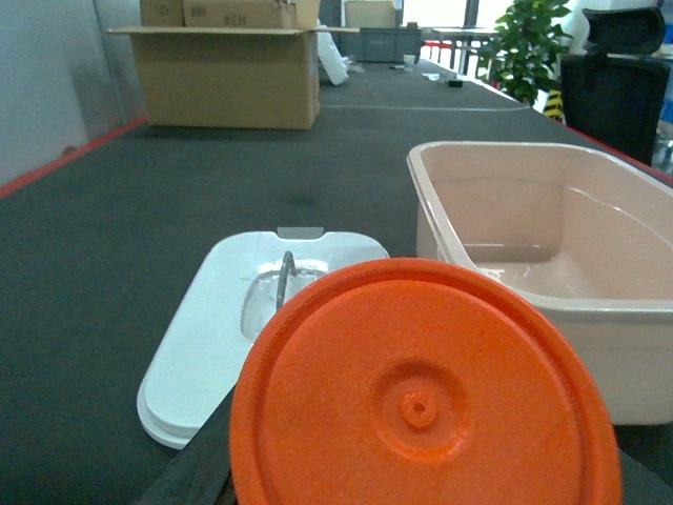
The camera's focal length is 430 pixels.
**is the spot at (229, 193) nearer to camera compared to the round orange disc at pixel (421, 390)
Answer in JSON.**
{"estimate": false}

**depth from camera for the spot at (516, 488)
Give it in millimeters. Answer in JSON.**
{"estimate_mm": 61}

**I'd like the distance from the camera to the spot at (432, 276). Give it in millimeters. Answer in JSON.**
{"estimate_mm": 68}

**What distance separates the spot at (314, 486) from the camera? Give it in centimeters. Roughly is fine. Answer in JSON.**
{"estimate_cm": 6}

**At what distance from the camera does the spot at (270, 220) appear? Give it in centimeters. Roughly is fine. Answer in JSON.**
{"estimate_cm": 68}

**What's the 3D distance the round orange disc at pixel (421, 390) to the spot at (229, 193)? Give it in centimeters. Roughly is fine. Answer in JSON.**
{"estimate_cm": 76}

